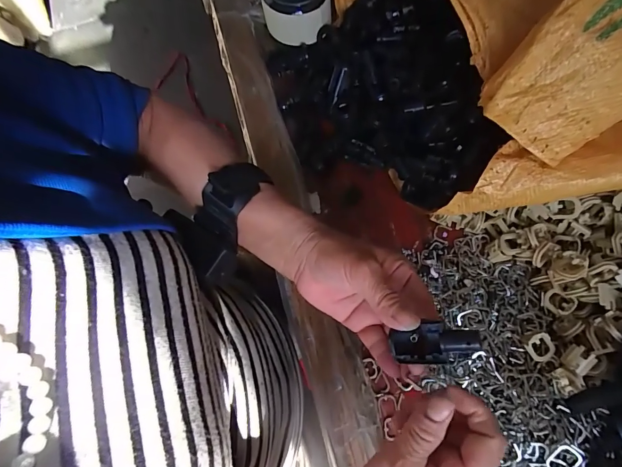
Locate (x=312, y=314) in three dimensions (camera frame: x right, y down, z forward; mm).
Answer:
(4, 80, 359)

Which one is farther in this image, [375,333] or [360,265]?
[375,333]

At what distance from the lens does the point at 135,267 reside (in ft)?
0.697

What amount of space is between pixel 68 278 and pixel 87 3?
2.057 meters

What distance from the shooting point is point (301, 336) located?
1.131 feet

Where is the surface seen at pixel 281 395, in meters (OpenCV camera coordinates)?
(-0.026, 0.153, 0.349)

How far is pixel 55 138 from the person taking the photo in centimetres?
22.8

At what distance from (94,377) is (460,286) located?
292 mm

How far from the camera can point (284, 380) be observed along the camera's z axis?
0.360m

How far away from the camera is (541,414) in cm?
28.7

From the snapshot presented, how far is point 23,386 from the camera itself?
164 mm

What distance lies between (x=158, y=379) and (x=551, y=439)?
11.94 inches

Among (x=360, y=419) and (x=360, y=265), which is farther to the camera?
(x=360, y=419)

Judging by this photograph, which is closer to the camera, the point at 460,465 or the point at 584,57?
the point at 460,465

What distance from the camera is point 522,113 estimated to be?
0.241 metres

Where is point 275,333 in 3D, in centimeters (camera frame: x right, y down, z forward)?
(-3.5, 10.3, 38.4)

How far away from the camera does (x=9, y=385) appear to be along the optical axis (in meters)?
0.161

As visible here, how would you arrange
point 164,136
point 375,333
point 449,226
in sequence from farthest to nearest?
point 449,226 > point 164,136 > point 375,333

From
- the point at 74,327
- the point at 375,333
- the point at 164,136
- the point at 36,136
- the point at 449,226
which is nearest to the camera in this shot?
the point at 74,327

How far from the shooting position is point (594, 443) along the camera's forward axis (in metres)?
0.274

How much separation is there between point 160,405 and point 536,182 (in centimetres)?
29.8

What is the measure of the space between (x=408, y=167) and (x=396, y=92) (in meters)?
0.081

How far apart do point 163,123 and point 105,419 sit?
0.699 ft
